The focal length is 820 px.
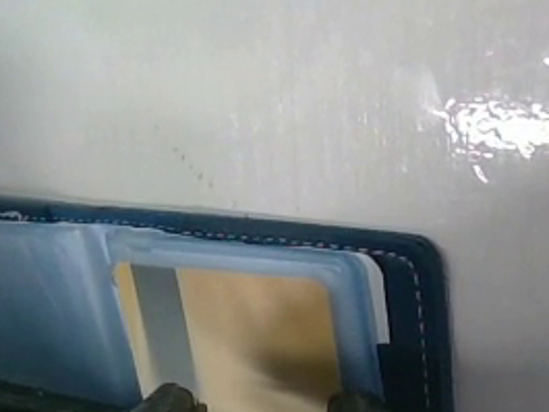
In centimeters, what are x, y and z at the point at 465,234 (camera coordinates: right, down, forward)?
(3.0, 0.5, 12.6)

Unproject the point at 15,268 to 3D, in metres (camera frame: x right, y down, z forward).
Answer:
(-0.065, 0.016, 0.204)

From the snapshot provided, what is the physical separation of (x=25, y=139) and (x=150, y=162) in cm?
4.2

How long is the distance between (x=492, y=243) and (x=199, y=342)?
2.66 inches

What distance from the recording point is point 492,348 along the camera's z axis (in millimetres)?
129

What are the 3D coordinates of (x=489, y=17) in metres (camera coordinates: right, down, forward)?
(0.029, -0.025, 0.114)

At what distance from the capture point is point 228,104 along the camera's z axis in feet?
0.492

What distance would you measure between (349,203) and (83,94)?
6.8 centimetres

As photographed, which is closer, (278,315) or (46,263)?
(278,315)

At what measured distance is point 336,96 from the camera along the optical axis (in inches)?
5.28

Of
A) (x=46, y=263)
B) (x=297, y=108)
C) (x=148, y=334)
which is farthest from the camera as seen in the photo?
(x=46, y=263)

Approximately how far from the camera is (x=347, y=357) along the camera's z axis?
14.4cm

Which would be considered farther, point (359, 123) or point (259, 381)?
point (259, 381)

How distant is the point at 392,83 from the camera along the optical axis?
12.7 cm

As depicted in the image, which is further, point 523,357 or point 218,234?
point 218,234

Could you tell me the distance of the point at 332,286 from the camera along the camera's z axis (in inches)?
5.52

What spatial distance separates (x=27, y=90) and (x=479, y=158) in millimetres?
110

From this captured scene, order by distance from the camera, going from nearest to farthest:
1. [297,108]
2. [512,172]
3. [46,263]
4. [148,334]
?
[512,172]
[297,108]
[148,334]
[46,263]

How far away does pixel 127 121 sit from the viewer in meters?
0.169

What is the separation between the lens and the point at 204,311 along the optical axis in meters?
0.161

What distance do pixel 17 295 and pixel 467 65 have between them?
0.136 metres

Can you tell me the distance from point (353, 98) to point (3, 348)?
13.6 centimetres

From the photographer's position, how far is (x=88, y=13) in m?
0.167
